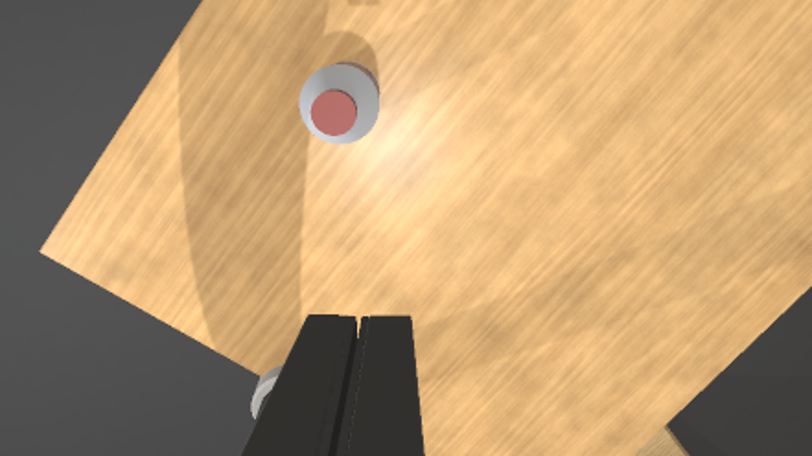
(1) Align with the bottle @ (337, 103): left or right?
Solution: Left
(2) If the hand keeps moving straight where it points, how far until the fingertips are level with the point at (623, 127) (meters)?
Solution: About 0.380 m
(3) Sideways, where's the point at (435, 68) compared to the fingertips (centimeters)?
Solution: Right by 3.5 cm
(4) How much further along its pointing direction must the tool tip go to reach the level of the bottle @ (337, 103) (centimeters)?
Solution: About 21.6 cm
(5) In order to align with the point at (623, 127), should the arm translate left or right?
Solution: Right
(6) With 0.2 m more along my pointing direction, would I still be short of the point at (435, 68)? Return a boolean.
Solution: True
